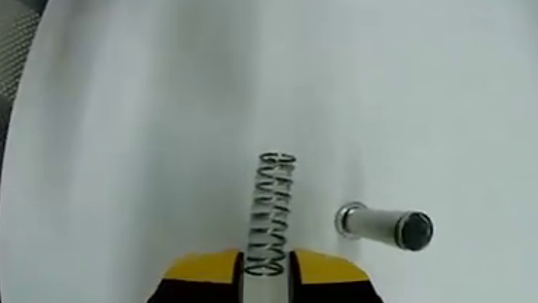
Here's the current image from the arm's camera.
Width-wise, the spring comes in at 15mm.
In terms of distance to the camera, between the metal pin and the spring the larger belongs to the spring.
